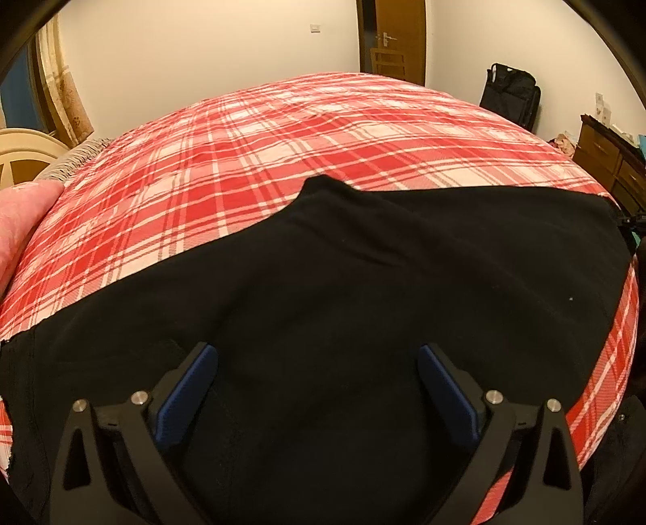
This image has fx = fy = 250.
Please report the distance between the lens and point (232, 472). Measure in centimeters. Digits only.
7.1
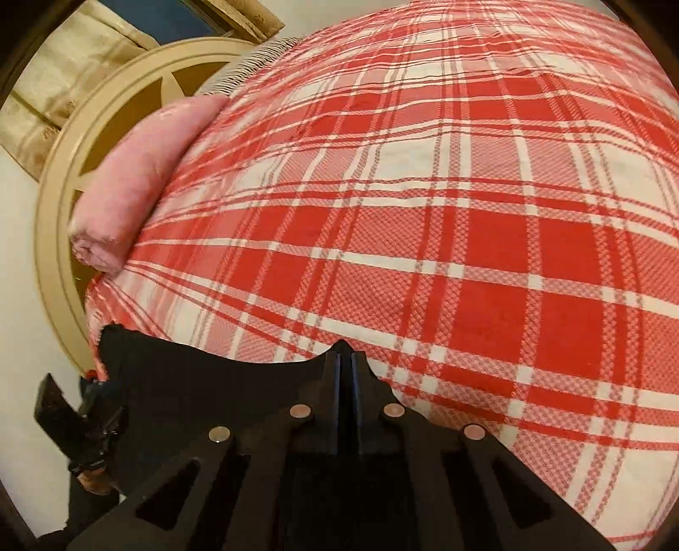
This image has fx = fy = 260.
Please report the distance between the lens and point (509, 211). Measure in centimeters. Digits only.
11.0
